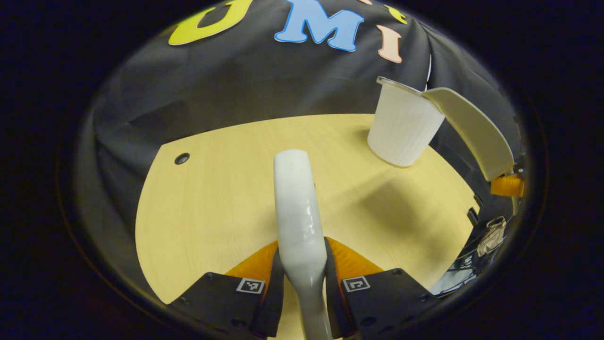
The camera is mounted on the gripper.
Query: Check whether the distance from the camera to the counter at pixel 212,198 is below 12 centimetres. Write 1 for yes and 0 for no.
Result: 0
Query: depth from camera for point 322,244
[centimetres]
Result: 10.3 centimetres
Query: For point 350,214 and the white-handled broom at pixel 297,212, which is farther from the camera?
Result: Point 350,214
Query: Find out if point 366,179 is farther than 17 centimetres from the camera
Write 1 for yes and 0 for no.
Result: 1
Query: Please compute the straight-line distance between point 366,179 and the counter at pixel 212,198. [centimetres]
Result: 29.8 centimetres
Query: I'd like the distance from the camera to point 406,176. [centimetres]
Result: 29.8 centimetres
